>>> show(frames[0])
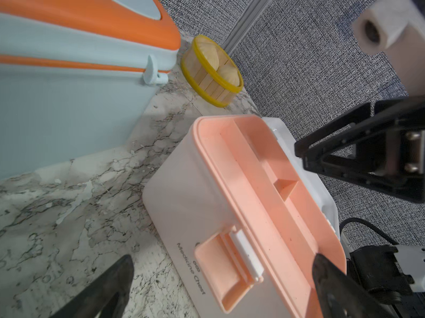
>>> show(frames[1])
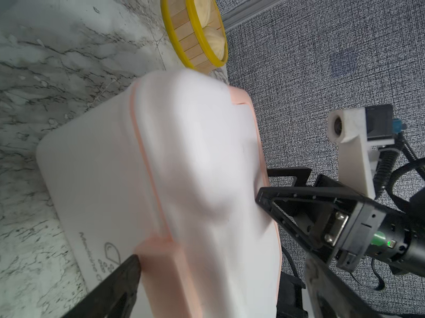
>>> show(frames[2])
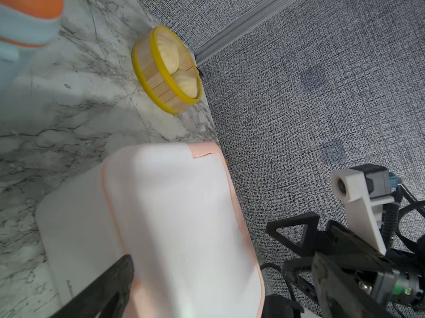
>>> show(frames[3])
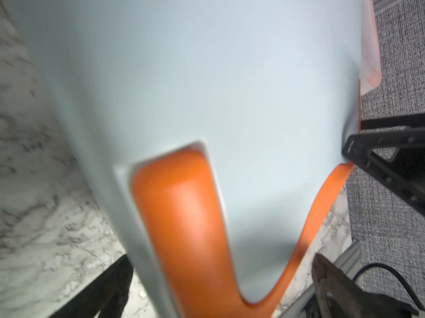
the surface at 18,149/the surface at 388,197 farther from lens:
The surface at 388,197
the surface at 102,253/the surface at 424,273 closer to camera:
The surface at 102,253
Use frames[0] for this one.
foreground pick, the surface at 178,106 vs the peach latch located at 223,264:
The peach latch located at 223,264
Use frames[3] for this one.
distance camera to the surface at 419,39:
50.0 centimeters
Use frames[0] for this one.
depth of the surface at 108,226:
18.7 centimeters
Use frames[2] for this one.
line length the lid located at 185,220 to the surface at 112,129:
21.3 centimeters
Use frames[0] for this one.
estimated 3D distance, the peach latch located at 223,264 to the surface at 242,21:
82.1 centimeters
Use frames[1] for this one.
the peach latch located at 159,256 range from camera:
9.0 centimeters
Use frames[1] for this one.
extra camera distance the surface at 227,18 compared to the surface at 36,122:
51.3 centimeters
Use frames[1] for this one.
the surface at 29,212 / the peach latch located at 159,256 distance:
12.6 centimeters
